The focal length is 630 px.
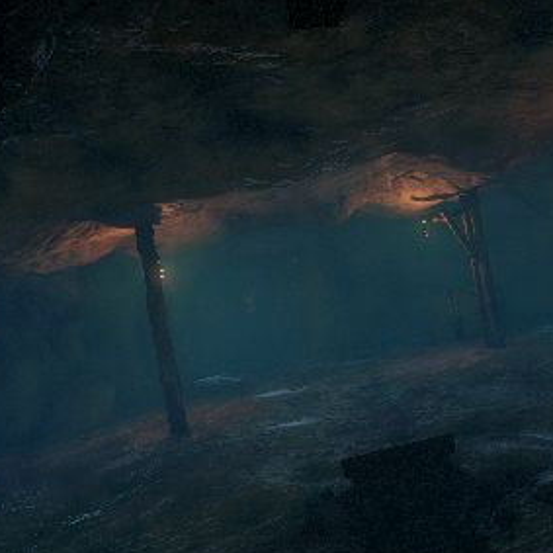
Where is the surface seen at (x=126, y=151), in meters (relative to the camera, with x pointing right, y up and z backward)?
(-1.84, 1.60, -8.54)

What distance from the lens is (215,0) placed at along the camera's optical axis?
16.2ft

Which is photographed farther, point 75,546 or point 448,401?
point 448,401

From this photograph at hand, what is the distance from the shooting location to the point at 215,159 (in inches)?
374

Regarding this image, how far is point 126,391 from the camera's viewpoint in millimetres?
22467

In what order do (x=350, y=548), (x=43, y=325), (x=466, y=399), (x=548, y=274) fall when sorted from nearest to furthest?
(x=350, y=548) < (x=466, y=399) < (x=43, y=325) < (x=548, y=274)

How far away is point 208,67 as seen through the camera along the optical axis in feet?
21.7

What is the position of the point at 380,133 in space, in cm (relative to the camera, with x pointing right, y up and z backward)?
(158, 218, -939)

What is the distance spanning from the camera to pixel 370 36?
617 centimetres

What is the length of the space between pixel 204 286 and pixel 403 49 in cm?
2904

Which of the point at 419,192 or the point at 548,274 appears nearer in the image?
the point at 419,192

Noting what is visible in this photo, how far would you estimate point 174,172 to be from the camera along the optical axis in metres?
9.48

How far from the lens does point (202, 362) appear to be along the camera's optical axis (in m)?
30.0

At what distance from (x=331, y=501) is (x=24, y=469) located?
362 inches

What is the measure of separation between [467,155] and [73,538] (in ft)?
30.4

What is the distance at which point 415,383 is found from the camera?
1452cm

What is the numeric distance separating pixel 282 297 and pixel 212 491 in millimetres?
23718

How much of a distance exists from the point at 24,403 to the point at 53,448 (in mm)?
3018

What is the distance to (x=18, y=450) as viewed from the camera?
55.8 ft

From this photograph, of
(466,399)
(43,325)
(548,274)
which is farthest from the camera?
(548,274)

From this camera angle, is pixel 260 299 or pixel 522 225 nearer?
pixel 522 225

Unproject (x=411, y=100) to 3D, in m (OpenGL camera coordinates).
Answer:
(1.81, 2.38, -8.22)

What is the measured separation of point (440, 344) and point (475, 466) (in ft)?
45.0
